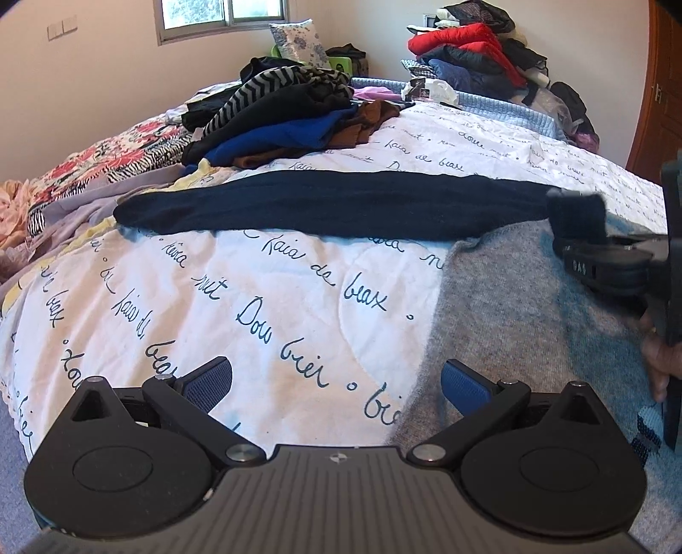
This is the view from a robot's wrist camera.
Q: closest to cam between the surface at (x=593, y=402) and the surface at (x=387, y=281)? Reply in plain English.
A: The surface at (x=593, y=402) is closer.
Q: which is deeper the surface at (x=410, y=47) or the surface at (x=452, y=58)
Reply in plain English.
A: the surface at (x=410, y=47)
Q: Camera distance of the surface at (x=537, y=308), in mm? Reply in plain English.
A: Its depth is about 196 mm.
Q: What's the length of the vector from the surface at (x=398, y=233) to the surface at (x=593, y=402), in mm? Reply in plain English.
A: Around 213 mm, point to point.
